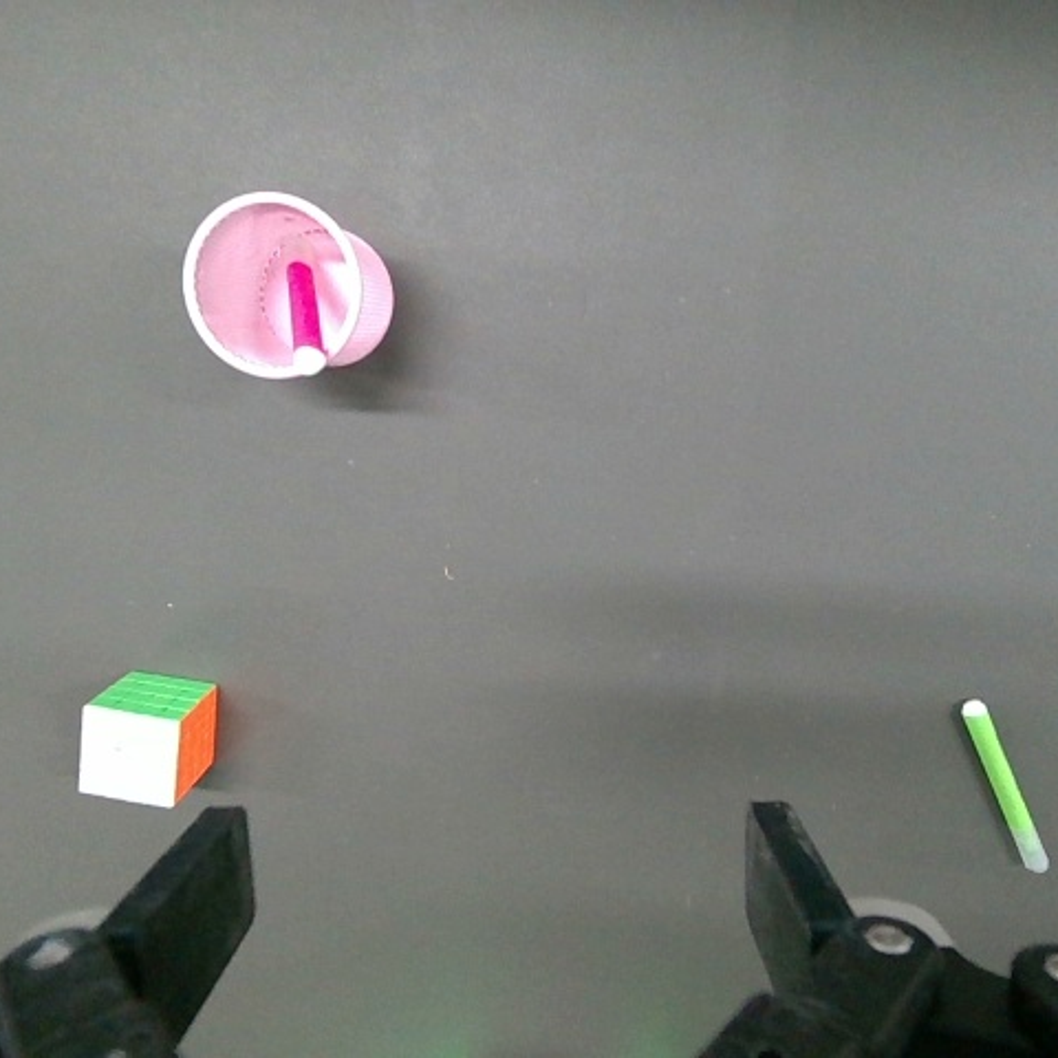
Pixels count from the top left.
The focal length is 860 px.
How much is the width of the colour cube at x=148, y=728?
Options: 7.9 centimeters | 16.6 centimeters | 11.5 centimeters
7.9 centimeters

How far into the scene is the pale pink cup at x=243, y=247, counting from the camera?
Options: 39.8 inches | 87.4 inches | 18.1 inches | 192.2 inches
18.1 inches

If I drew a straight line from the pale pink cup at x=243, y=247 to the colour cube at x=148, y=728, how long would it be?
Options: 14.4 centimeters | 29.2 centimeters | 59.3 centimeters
29.2 centimeters

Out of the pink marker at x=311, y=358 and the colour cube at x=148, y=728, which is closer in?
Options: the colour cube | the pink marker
the pink marker

